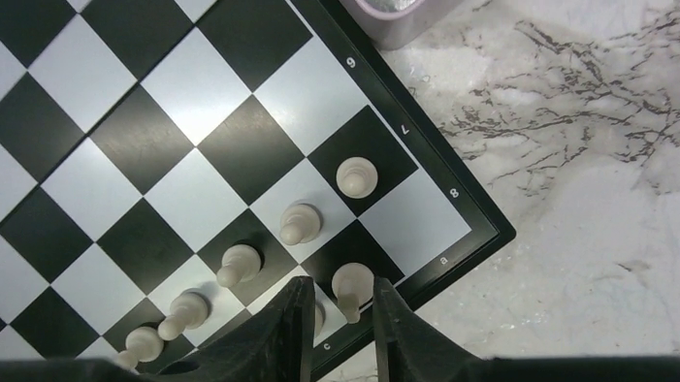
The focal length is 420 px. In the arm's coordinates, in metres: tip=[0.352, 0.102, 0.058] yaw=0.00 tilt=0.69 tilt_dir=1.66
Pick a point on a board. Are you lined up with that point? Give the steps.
Board: pixel (177, 105)
Spot straight below the gripper: (348, 268)
Offset right in the image: about -0.067 m
Offset up in the image: about 0.065 m
Image right, in the arm's axes = (cos(yaw), sin(yaw)) = (cos(0.00), sin(0.00)) = (1.000, 0.000)
Image up, in the arm's axes = (-sin(yaw), cos(yaw)) = (0.000, 1.000)
Move = offset right * image right + offset up * image up = -0.067 * (1.000, 0.000) + 0.065 * (0.000, 1.000) = (-0.067, 0.065) m
New position = tip + move = (0.352, 0.102) + (-0.067, 0.065) = (0.285, 0.167) m
Distance to move = sqrt((-0.067)^2 + 0.065^2) = 0.093 m
Lined up (within 0.02 m)? 0.093 >= 0.02, so no
